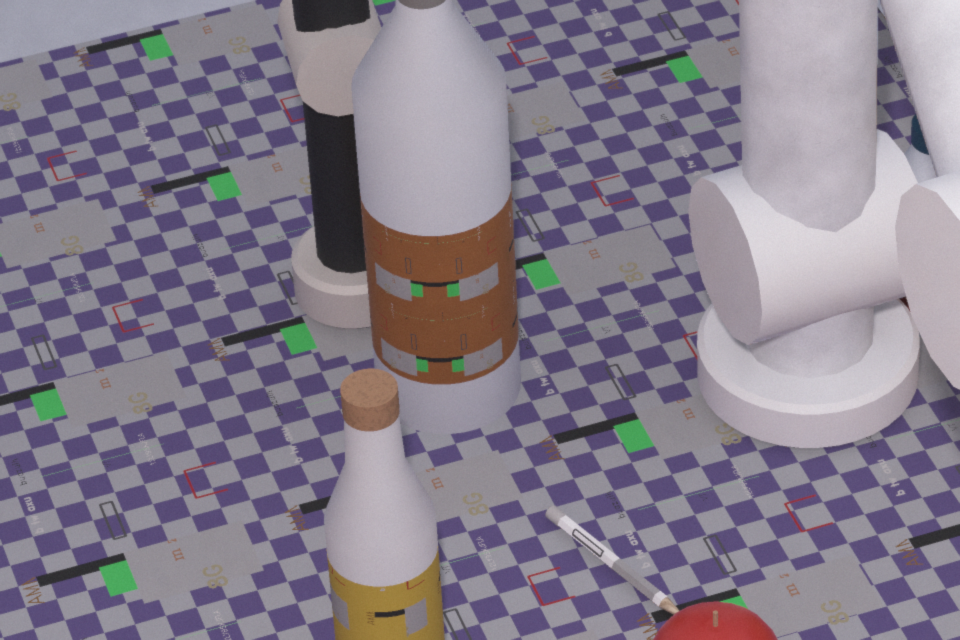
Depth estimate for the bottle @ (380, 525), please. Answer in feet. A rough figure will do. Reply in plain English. About 7 ft from the camera.
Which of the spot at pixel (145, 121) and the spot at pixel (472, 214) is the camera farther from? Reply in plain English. The spot at pixel (145, 121) is the farther one.
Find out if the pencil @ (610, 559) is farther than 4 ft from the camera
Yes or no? Yes
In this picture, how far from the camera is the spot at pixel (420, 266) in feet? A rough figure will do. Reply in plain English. I'd estimate 7 ft.
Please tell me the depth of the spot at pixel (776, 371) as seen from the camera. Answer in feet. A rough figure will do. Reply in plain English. Roughly 8 ft.
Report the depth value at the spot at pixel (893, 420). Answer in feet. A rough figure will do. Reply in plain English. 8 ft.
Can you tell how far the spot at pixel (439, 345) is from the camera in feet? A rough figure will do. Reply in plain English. 8 ft.
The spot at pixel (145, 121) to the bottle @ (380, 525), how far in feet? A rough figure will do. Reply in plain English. Roughly 2 ft.
